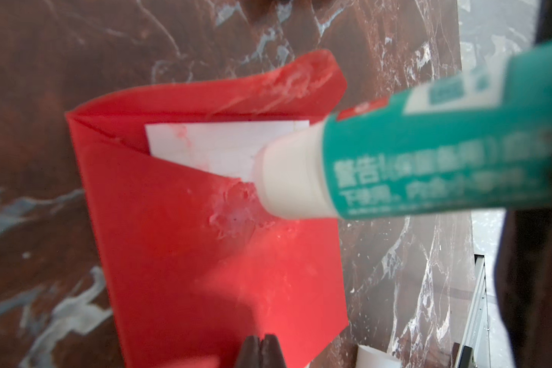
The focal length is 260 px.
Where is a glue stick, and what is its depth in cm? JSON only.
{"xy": [453, 145], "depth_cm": 3.9}
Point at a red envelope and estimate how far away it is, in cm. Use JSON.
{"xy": [216, 272], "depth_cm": 8.8}
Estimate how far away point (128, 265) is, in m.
0.069
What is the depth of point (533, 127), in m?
0.034
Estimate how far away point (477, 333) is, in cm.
46.7
